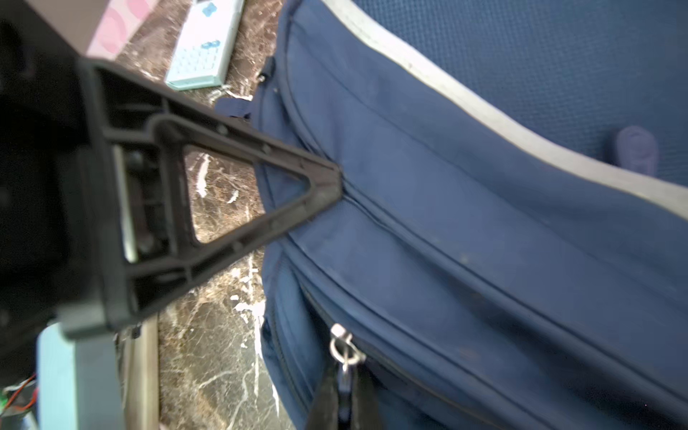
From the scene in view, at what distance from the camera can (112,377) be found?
0.631 ft

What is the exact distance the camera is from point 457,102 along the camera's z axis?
0.093 metres

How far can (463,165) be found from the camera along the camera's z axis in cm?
9.1

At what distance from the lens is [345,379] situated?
2.98 inches

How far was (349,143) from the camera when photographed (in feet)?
0.334

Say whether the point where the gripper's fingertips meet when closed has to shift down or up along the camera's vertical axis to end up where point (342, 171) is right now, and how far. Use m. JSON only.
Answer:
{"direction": "up", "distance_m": 0.067}

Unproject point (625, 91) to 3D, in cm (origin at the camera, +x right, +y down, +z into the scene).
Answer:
(11.8, -4.8, 10.0)

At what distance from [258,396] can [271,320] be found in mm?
135

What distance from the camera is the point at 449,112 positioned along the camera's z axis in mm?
92

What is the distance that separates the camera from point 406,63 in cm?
10.1

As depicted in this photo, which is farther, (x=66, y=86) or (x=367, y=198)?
(x=367, y=198)

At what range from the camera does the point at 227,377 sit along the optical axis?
0.678ft

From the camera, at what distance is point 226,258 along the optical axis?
3.10 inches

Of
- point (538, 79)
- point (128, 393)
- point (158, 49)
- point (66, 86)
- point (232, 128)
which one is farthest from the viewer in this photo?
point (158, 49)

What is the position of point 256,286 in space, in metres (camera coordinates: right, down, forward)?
(-0.079, 0.061, 0.221)

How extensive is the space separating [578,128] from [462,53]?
0.185 ft

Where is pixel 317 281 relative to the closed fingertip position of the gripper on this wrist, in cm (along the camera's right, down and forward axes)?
(-0.9, -2.6, 0.1)

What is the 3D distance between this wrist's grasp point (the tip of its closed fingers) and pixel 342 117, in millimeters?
92

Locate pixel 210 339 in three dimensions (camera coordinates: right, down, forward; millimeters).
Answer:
(-120, 105, 219)

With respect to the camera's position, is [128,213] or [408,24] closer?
[128,213]

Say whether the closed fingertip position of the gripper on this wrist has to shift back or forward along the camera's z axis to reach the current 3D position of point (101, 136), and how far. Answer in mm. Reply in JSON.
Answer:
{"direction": "back", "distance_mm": 38}

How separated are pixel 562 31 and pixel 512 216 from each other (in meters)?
0.091

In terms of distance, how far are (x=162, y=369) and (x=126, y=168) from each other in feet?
0.800

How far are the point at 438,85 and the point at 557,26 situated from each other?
0.226ft

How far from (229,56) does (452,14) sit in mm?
288

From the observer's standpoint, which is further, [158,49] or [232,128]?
[158,49]

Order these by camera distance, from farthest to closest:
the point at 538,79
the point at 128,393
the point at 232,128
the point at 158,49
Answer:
the point at 158,49 > the point at 128,393 > the point at 538,79 > the point at 232,128
